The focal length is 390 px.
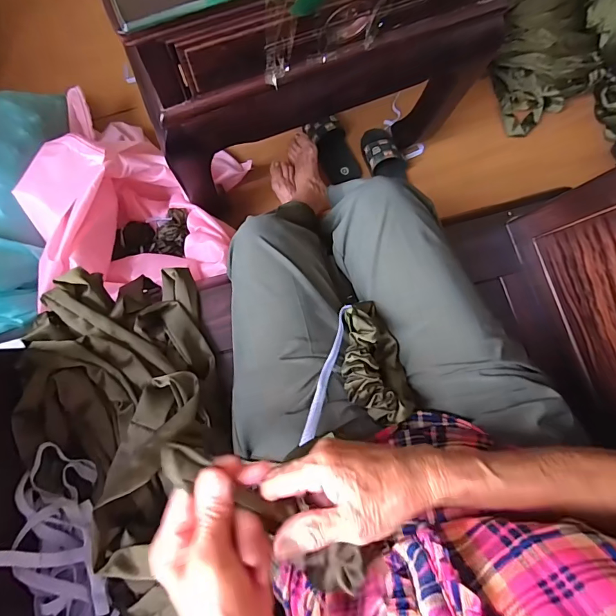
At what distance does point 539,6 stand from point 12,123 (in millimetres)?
1208

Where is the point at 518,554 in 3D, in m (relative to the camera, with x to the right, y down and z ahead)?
(0.121, 0.140, 0.257)

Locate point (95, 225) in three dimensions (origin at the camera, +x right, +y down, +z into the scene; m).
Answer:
(-0.406, -0.161, 0.711)

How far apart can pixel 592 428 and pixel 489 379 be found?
202 millimetres

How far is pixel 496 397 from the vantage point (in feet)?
1.438

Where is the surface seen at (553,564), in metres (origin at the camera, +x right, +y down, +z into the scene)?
(0.132, 0.136, 0.241)

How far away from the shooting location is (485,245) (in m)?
0.590

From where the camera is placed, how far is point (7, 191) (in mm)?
650

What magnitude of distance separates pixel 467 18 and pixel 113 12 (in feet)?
1.753

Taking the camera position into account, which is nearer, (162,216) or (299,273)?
(299,273)

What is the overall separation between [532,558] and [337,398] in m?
0.218

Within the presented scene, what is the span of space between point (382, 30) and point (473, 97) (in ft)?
3.133

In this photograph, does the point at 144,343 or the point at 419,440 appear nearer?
the point at 419,440

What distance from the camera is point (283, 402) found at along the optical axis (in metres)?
0.433

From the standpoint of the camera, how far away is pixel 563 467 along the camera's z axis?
0.317 metres

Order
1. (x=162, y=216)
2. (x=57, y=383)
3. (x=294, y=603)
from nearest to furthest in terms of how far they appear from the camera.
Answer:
1. (x=294, y=603)
2. (x=57, y=383)
3. (x=162, y=216)

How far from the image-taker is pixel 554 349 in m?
0.554

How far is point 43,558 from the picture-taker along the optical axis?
0.402m

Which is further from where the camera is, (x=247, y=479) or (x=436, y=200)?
(x=436, y=200)

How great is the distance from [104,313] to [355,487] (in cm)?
36.5

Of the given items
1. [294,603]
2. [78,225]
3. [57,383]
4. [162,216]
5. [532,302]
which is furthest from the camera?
[162,216]

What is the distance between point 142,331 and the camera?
18.98 inches

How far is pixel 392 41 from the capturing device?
55.8 centimetres
